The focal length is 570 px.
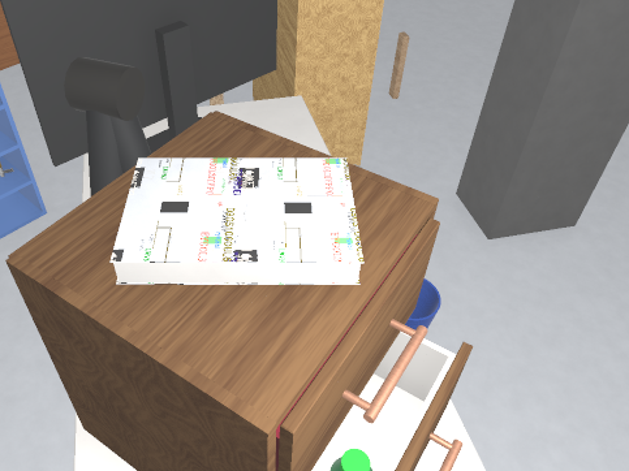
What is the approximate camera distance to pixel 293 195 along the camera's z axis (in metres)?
0.547

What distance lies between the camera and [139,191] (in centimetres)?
53.8

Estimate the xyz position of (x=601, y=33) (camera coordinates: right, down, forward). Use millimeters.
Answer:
(867, -619, 1812)

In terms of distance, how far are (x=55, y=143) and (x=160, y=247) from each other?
0.569 m

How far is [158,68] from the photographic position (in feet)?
3.308

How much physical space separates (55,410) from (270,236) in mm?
1539

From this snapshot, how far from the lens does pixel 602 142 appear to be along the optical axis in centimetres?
216.3

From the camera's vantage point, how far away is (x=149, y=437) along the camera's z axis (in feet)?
1.905

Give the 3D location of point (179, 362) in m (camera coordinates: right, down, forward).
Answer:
(-0.108, 0.100, 0.440)

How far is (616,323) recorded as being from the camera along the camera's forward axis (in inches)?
83.74

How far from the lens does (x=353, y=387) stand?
556 millimetres

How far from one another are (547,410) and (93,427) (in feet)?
5.129

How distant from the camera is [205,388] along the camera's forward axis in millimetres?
426

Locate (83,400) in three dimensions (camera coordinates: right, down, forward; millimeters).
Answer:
(-269, 192, 641)

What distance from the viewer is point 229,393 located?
1.392 ft
